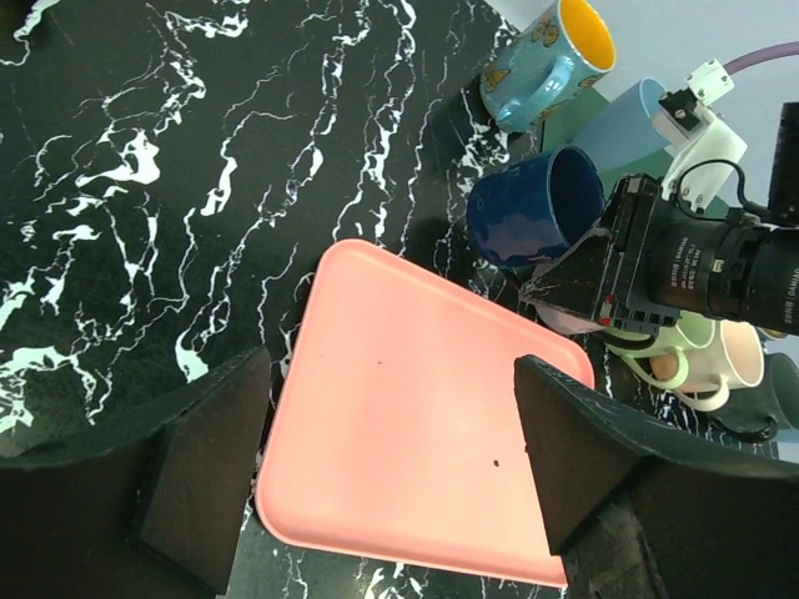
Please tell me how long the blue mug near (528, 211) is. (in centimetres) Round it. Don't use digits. Twelve centimetres.
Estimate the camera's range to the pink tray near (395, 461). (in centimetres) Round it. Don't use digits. Thirty-six centimetres.
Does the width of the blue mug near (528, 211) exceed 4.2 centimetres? Yes.
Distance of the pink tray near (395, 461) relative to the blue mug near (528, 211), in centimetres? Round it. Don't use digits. Twenty-one centimetres.
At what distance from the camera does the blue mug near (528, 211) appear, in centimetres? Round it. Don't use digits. Thirty-six centimetres.
